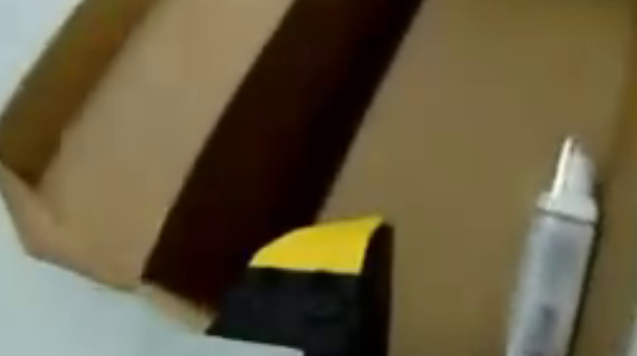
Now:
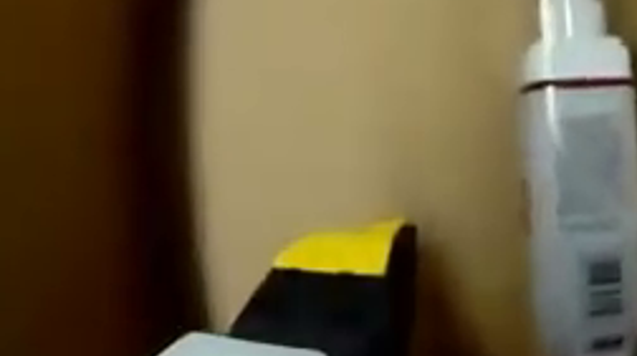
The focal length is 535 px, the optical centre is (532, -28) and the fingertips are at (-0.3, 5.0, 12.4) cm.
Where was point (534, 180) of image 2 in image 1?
[527, 262]
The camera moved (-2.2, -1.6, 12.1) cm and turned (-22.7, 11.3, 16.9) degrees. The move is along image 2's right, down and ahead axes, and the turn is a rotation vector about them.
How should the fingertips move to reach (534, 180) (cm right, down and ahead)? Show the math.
Match in image 1: (527, 262)
Lens distortion: too large to triangulate
Depth by eye ≈ 10.3 cm
Right of the camera ≈ 0.0 cm
Down from the camera ≈ 4.2 cm
Offset = (right, down, depth) - fingertips = (0.0, 4.2, 10.3) - (-0.3, 5.0, 12.4) = (0.3, -0.8, -2.1) cm
Between the fingers? yes
